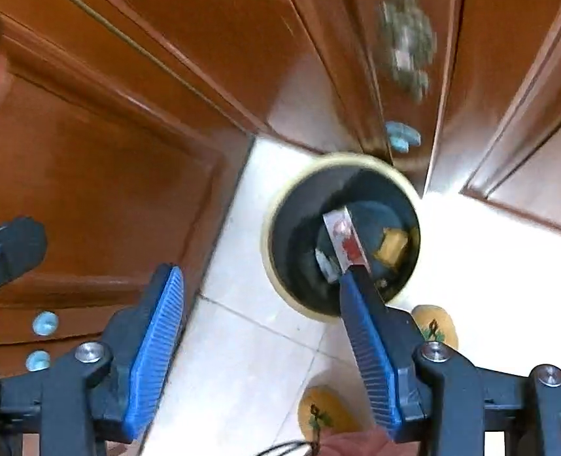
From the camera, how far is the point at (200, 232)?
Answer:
30.0 inches.
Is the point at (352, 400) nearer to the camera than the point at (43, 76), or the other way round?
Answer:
The point at (43, 76).
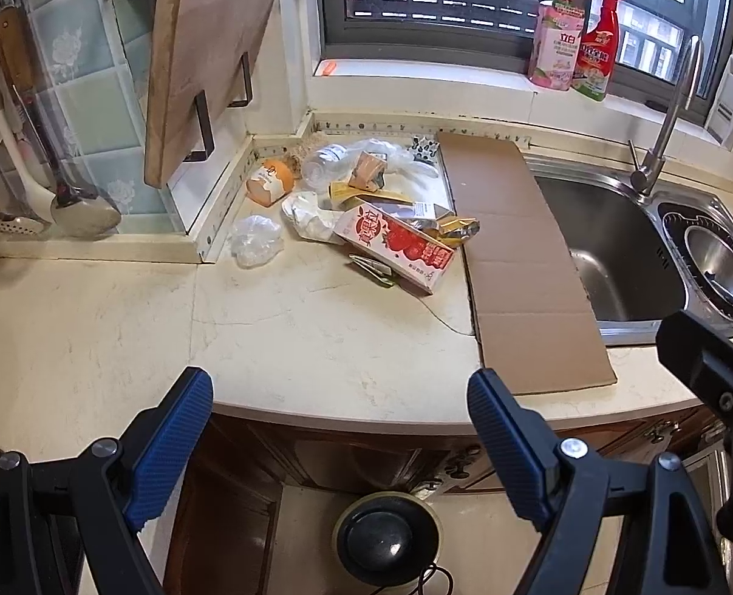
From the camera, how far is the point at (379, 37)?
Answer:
26.3 inches.
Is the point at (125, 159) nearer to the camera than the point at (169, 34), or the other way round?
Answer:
The point at (169, 34).
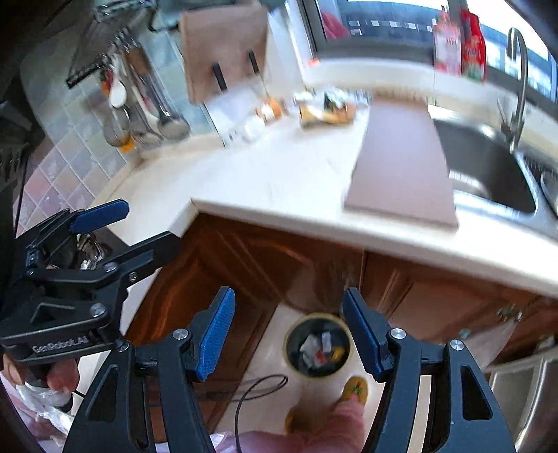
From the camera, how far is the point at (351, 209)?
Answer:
12.1 inches.
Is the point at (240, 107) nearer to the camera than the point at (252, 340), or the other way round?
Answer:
The point at (240, 107).
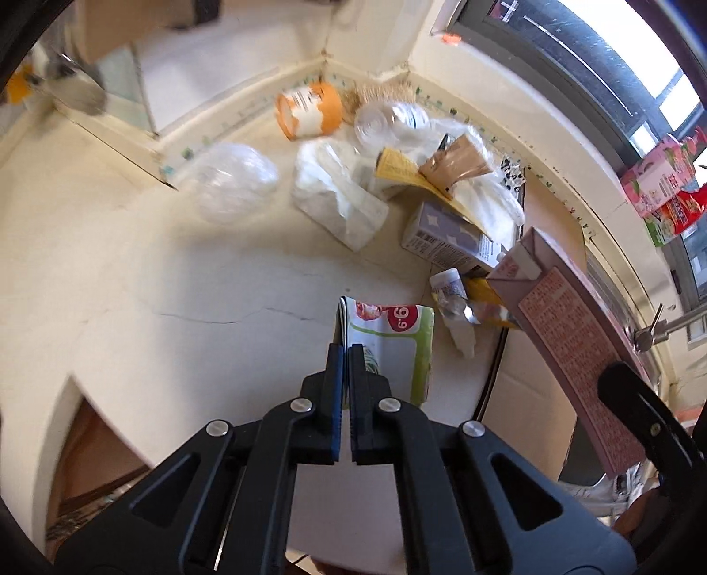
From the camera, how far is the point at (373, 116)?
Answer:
8.7 inches.
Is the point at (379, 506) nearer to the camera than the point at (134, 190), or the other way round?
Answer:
The point at (379, 506).
